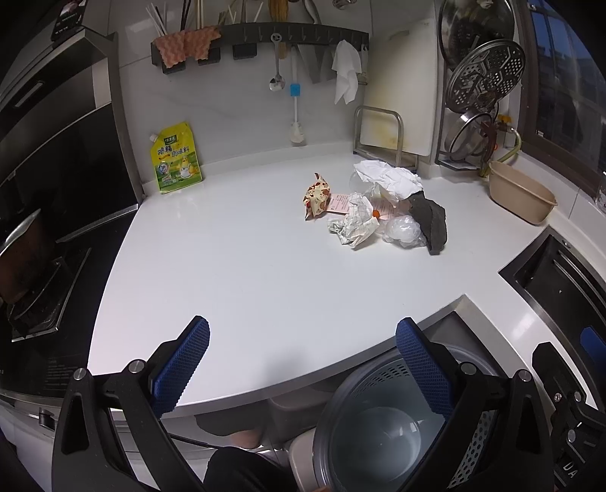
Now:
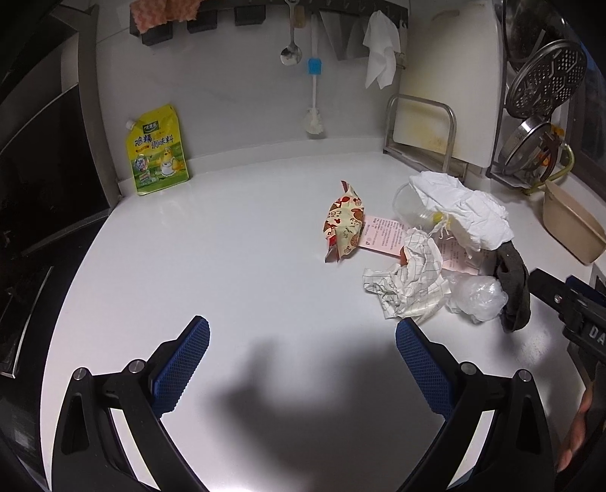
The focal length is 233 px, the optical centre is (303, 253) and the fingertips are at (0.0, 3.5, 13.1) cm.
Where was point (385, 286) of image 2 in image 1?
[339, 224]
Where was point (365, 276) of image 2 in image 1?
[328, 221]
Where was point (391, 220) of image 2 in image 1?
[348, 195]
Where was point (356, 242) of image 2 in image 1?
[324, 207]
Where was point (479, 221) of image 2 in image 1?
[394, 183]
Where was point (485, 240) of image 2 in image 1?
[399, 193]
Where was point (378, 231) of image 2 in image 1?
[340, 202]
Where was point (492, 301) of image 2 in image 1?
[408, 227]
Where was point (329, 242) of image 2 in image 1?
[306, 206]
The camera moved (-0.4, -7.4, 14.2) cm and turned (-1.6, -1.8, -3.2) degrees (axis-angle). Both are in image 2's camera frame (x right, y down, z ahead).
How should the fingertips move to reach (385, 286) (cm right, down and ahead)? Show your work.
Same point in image 1: (339, 224)
Lens distortion: small
Without the rotation = (339, 224) rotated by (1.6, 1.8, 3.2) degrees = (348, 219)
Disparity in y = 219 - 286 = -67 px
Pixels from centre = 219 - 253 = -34 px
Depth = (focal length × move down - pixels from centre × move ahead) / disparity = (233 × (-7.4) - (-34) × 14.2) / (-67) = (-1724.2 - (-482.8)) / (-67) = -1241.4 / (-67) = 18.5 cm
Right of the camera ≈ 6.9 cm
Down from the camera ≈ 2.8 cm
Offset = (right, down, depth) - fingertips = (6.9, 2.8, 18.5) - (0.0, 3.5, 13.1) = (6.9, -0.7, 5.4) cm
Is that point where the fingertips would close? no
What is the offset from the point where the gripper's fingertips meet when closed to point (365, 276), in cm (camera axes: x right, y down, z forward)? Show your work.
Same point in image 1: (328, 221)
Lens distortion: small
Without the rotation = (328, 221) rotated by (1.6, 1.8, 3.2) degrees = (337, 216)
Disparity in y = 216 - 276 = -60 px
Pixels from centre = 216 - 253 = -37 px
Depth = (focal length × move down - pixels from centre × move ahead) / disparity = (233 × (-7.4) - (-37) × 14.2) / (-60) = (-1724.2 - (-525.4)) / (-60) = -1198.8 / (-60) = 20.0 cm
Right of the camera ≈ 5.5 cm
Down from the camera ≈ 2.0 cm
Offset = (right, down, depth) - fingertips = (5.5, 2.0, 20.0) - (0.0, 3.5, 13.1) = (5.5, -1.5, 6.9) cm
Is that point where the fingertips would close? no
